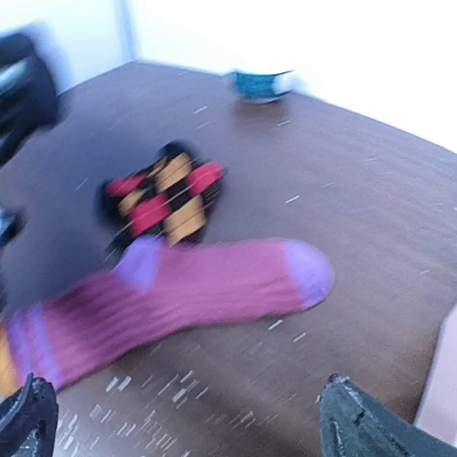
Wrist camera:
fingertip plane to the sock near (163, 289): 0.148 meters
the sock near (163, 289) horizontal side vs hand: left
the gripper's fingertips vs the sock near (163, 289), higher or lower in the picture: lower
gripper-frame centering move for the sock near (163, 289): left: 0.017 meters; down: 0.060 meters
